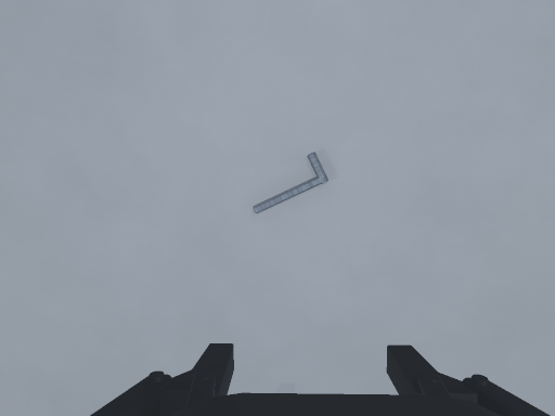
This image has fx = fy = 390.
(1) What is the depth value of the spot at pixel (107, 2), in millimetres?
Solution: approximately 251 mm
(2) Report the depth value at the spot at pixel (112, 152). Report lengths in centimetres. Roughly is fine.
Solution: approximately 28 cm
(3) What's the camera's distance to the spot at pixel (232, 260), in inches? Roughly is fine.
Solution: approximately 11 in
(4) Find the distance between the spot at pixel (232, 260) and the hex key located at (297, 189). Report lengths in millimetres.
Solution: approximately 74 mm
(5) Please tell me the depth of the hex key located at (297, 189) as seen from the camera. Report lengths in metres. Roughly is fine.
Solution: approximately 0.27 m
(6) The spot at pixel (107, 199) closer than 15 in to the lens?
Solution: yes
